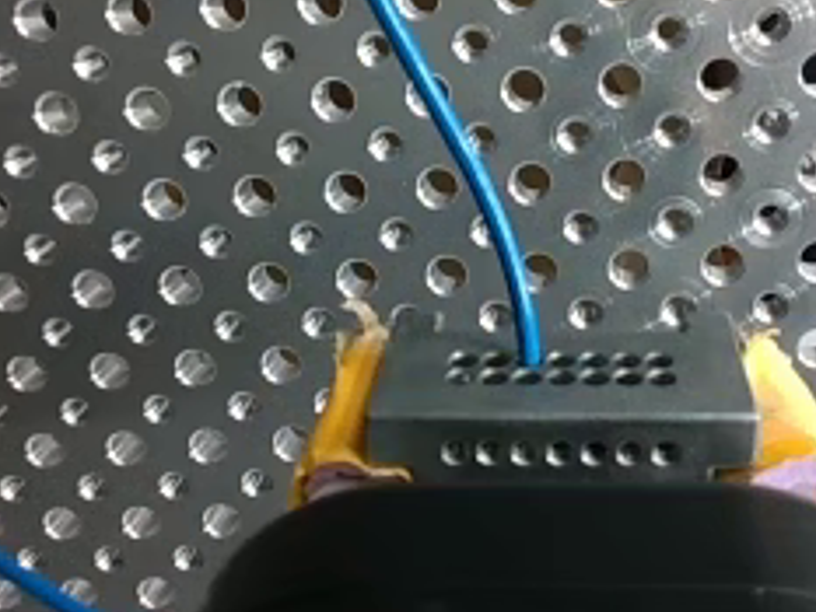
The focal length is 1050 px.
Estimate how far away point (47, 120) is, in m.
0.228
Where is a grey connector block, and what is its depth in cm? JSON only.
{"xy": [635, 407], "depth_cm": 12.0}
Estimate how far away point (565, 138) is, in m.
0.221
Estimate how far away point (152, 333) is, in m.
0.242
